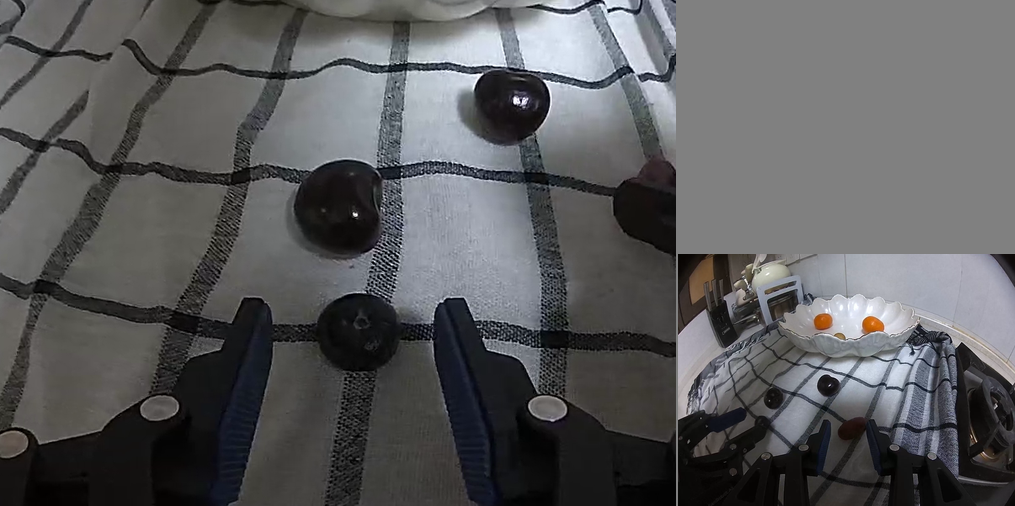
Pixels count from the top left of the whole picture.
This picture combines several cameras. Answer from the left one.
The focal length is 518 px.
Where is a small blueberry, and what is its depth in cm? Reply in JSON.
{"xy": [359, 332], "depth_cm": 13.1}
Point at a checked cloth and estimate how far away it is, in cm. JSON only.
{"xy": [22, 198], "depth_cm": 17.3}
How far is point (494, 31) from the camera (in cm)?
23.9
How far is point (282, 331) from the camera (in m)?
0.143
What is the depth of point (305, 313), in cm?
14.7
